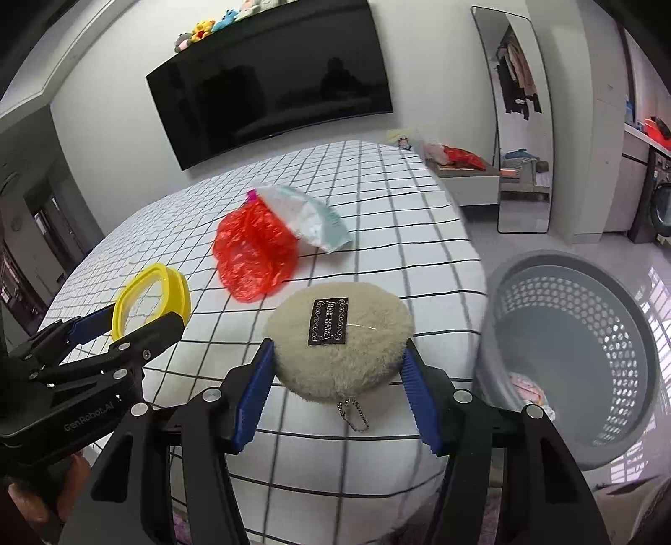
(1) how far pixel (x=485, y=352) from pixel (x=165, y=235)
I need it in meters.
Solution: roughly 0.620 m
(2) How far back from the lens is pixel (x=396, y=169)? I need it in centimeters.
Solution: roughly 43.5 cm
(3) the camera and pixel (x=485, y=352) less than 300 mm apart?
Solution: yes
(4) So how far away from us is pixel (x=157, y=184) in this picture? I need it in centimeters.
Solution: roughly 155.4 cm
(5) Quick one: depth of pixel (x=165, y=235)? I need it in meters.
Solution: roughly 0.485 m
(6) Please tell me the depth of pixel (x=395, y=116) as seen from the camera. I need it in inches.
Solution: roughly 47.6 in
